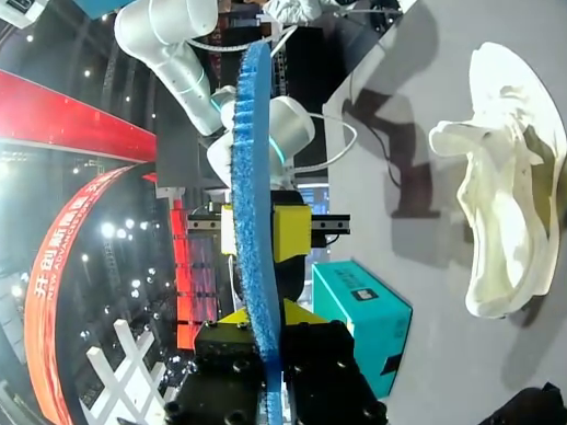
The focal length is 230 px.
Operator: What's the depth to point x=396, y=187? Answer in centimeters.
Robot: about 47 centimeters
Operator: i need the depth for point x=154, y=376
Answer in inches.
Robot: about 186 inches
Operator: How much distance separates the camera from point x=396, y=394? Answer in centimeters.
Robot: about 39 centimeters
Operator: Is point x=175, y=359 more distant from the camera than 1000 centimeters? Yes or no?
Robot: no
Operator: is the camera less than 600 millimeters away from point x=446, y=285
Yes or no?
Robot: yes
